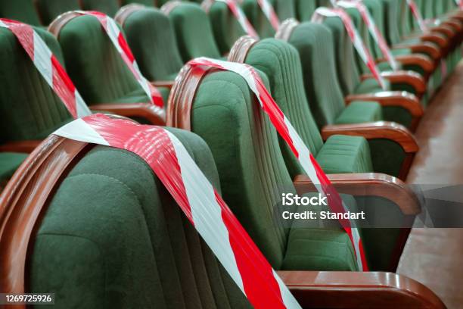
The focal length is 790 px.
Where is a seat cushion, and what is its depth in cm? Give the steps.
Pixel: (321, 248)
Edge pixels: (283, 261), (348, 237)
Apparent size = √((348 - 283)² + (261 - 237)²) = 69 px
Real size ≈ 20.5 cm
Depth = focal length · real size / apparent size = 790 · 20.5 / 69 = 234.7 cm
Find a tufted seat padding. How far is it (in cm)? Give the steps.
Pixel: (246, 160)
Edge pixels: (211, 74), (288, 266)
Apparent size = √((288 - 211)² + (266 - 74)²) = 207 px
Real size ≈ 56.3 cm
Depth = focal length · real size / apparent size = 790 · 56.3 / 207 = 214.9 cm
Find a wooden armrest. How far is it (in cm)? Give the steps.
Pixel: (367, 188)
Edge pixels: (296, 177), (417, 197)
Apparent size = √((417 - 296)² + (197 - 177)²) = 123 px
Real size ≈ 39.7 cm
Depth = focal length · real size / apparent size = 790 · 39.7 / 123 = 255.0 cm
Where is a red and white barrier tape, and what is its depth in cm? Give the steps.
Pixel: (292, 144)
Edge pixels: (206, 57), (366, 269)
Apparent size = √((366 - 206)² + (269 - 57)²) = 266 px
Real size ≈ 79.7 cm
Depth = focal length · real size / apparent size = 790 · 79.7 / 266 = 236.7 cm
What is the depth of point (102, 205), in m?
1.524
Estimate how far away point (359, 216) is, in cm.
259.0
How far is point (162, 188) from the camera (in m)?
1.659
